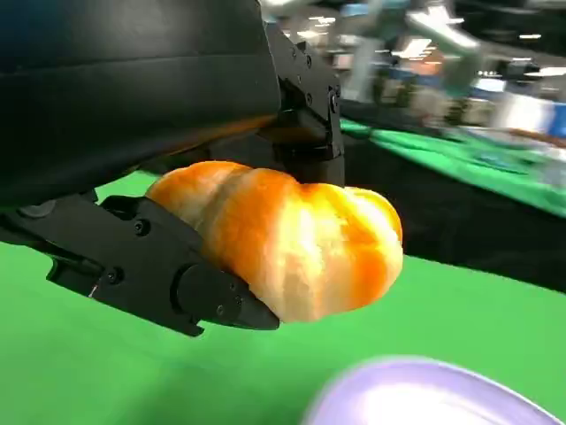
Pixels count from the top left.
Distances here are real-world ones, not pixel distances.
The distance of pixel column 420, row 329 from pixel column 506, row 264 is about 63.0 centimetres.
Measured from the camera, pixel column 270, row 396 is 22.3 centimetres away.
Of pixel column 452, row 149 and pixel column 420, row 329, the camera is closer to pixel column 420, row 329.
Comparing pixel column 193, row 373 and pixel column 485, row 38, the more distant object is pixel column 485, row 38.
